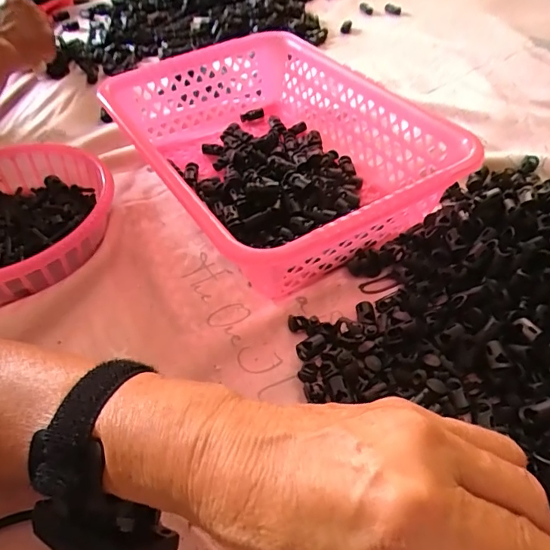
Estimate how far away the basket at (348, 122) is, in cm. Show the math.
Edges: (98, 90), (481, 161)
True size ≈ 34.8 cm
Size in the image = √((481 - 98)² + (161 - 90)²) = 390 px
Focal length ≈ 460 px
Distance from the camera = focal length · true size / size in the image = 460 · 34.8 / 390 = 41.0 cm
